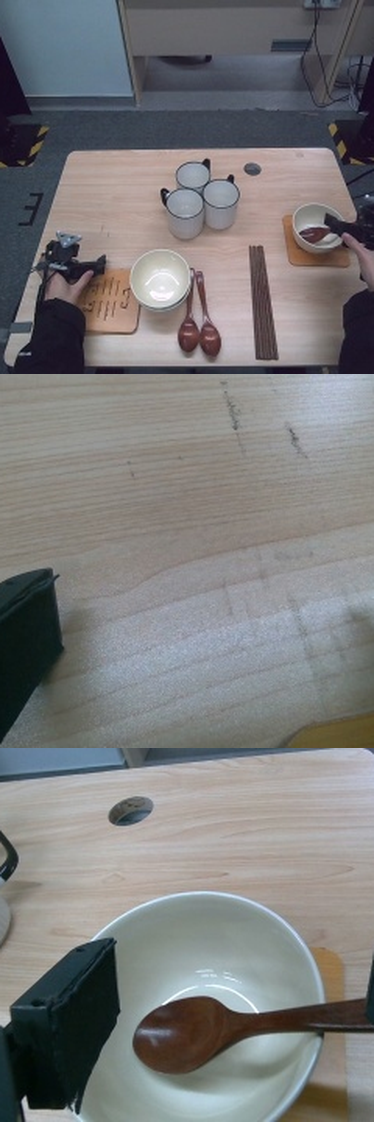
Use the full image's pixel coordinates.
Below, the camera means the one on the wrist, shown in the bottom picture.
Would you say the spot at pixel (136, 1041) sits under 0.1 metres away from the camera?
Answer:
no
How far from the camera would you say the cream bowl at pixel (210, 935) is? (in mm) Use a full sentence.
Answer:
The camera sees the cream bowl at pixel (210, 935) at a depth of 192 millimetres.
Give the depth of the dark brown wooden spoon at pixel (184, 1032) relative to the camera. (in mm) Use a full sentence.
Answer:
The dark brown wooden spoon at pixel (184, 1032) lies at roughly 160 millimetres from the camera.
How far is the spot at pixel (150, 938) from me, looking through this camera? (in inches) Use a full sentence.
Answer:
The distance from the camera to the spot at pixel (150, 938) is 7.5 inches.
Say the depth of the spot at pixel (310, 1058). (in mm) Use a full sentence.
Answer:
Along the camera's viewing axis, the spot at pixel (310, 1058) is 121 millimetres out.
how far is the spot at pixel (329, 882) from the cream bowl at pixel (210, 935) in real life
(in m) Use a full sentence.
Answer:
A string stretched from the cream bowl at pixel (210, 935) to the spot at pixel (329, 882) would measure 0.116 metres.
